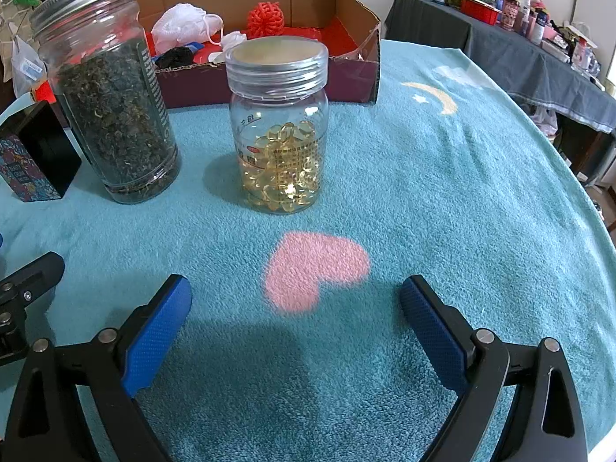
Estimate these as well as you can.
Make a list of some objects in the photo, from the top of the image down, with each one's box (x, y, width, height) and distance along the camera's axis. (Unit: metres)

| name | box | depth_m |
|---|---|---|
| red mesh ball | [247, 2, 37, 37] | 0.286 |
| white plastic bag | [151, 4, 72, 51] | 0.279 |
| glass jar with dried tea | [225, 36, 104, 177] | 0.095 |

